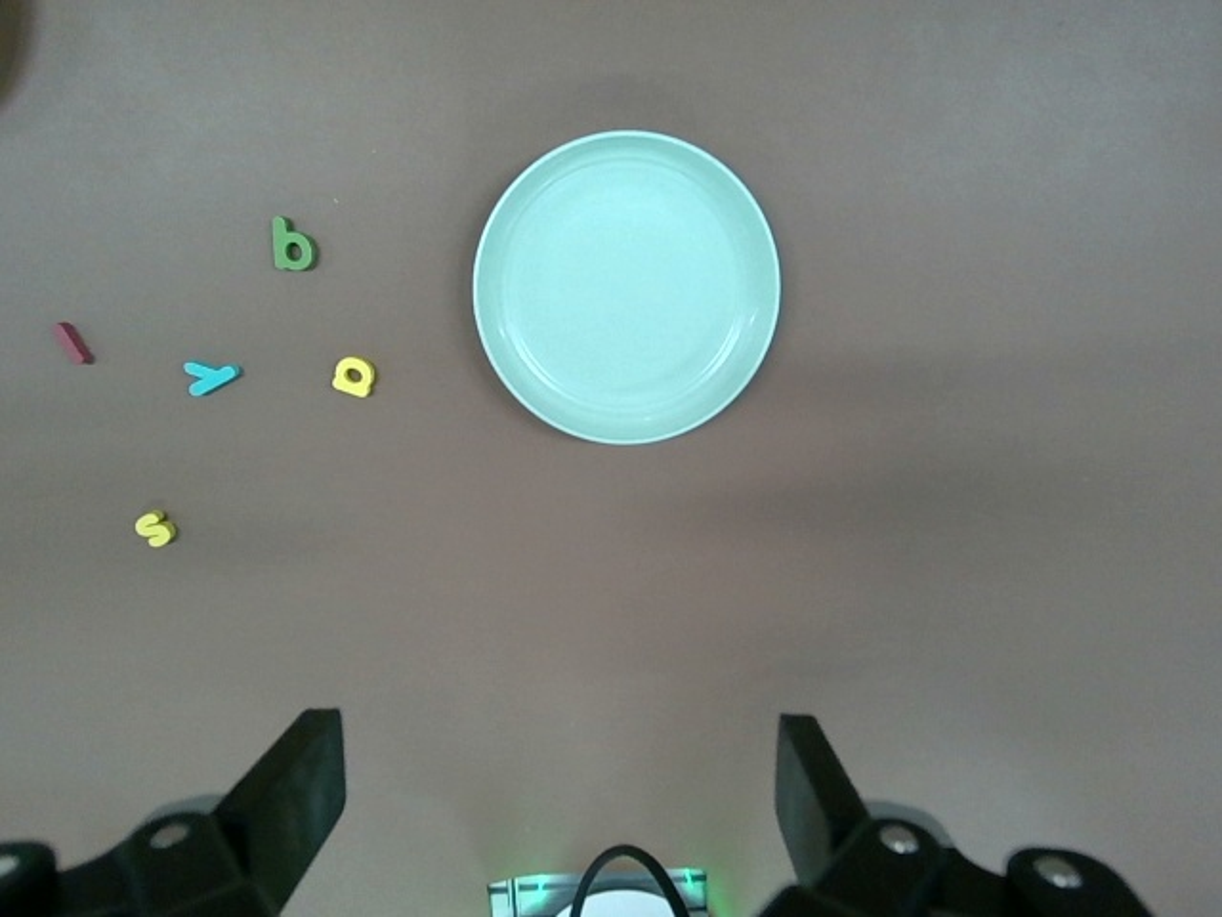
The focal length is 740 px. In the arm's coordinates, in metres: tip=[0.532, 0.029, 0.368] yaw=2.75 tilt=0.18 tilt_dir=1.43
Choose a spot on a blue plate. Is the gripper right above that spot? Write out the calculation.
Blue plate: pixel (631, 268)
Where the gripper would land: (569, 397)
Offset right in the picture: about 0.044 m
Offset up in the picture: about 0.085 m
Picture right, in the arm's axes = (cos(yaw), sin(yaw)) = (cos(2.75), sin(2.75)) = (-0.924, 0.382)
Picture up, in the arm's axes = (-sin(yaw), cos(yaw)) = (-0.382, -0.924)
Move = offset right * picture right + offset up * picture up = 0.044 * (-0.924, 0.382) + 0.085 * (-0.382, -0.924) = (-0.073, -0.062) m
Goal = tip + move = (0.532, 0.029) + (-0.073, -0.062) = (0.459, -0.033) m
Length of the move = sqrt((-0.073)^2 + (-0.062)^2) = 0.096 m
Lined up (within 0.02 m)? 0.096 >= 0.02, so no
